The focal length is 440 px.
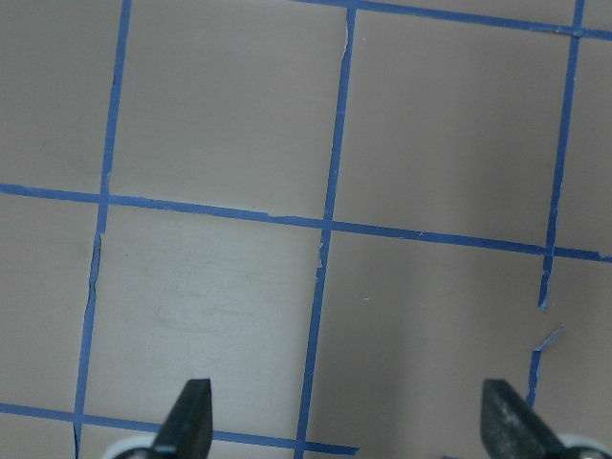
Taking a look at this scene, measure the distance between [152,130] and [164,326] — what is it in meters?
0.211

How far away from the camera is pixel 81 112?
1.558 ft

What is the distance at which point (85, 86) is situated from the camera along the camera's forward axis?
1.558ft

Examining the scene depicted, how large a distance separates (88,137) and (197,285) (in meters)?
0.198

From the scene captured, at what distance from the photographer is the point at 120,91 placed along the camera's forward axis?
1.559ft

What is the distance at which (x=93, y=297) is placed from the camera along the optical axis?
476mm

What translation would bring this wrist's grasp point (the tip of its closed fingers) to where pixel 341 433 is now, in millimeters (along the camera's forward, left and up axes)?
(317, -22, -163)

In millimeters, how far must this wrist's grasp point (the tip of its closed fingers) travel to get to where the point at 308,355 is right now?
326

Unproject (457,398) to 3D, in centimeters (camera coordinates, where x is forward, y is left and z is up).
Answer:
(47.9, -16.0, -18.4)

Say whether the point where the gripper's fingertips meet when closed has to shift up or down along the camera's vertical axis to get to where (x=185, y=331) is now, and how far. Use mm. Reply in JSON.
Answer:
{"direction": "down", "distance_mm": 52}

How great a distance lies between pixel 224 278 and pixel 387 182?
0.205 metres

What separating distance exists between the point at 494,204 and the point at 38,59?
0.516 meters

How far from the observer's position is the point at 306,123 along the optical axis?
476 mm

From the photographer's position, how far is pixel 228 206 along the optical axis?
476 millimetres

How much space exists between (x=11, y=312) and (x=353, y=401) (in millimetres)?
381

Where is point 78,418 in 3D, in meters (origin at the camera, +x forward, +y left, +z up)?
(0.476, 0.250, -0.205)

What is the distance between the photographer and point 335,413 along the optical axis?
47.8 cm

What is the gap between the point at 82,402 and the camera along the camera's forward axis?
1.562 ft

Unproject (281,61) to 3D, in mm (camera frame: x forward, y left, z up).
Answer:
(476, 31, 180)

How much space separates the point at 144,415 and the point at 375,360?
0.255m

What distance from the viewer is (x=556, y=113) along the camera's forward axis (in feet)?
1.568

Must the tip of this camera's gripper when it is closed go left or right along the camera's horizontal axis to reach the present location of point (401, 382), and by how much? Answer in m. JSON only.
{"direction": "right", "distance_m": 0.086}
